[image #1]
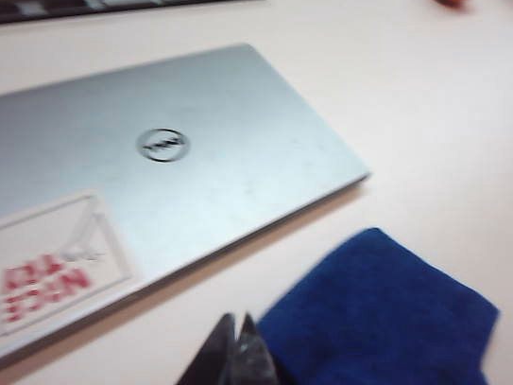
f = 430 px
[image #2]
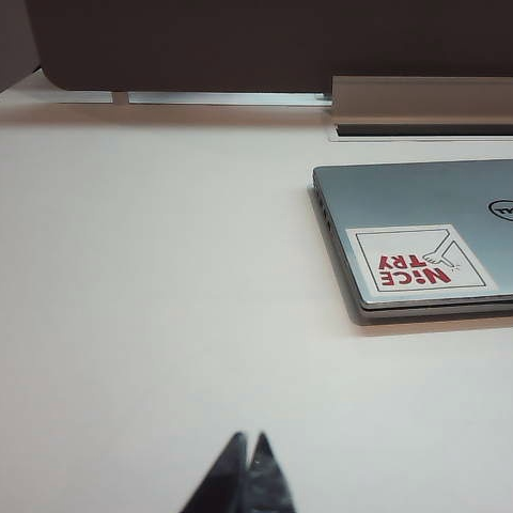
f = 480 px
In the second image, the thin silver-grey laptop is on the right.
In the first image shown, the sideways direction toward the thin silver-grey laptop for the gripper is left.
